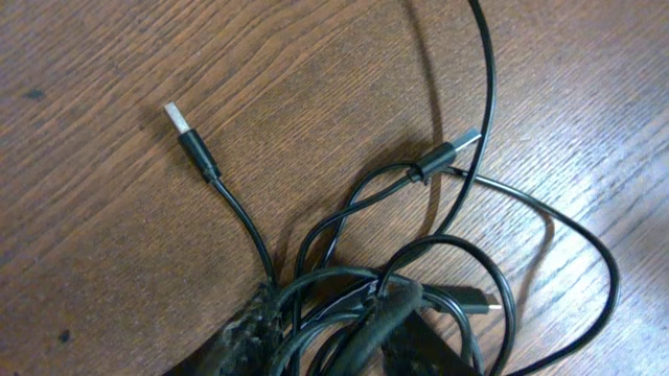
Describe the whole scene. Thin black cables with metal-tipped plugs lie in loops on a brown wooden surface. A dark gripper reaches in from the bottom edge, around where the cables bunch together. Light reflects off the wood on the right side.
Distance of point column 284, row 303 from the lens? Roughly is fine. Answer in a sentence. The camera is separated from point column 284, row 303 by 15 centimeters.
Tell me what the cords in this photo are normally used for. They are normally used to charge devices or transfer data between them.
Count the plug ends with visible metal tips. There are three plug ends with visible metal tips.
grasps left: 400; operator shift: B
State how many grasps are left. 400 grasps
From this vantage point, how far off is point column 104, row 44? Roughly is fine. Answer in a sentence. The distance from the camera to point column 104, row 44 comes out to 15 centimeters.
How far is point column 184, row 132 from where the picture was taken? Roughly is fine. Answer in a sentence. Relative to the camera, point column 184, row 132 sits at a depth of 14 centimeters.
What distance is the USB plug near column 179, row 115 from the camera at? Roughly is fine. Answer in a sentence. The z-distance from the camera to the USB plug near column 179, row 115 is 15 centimeters.
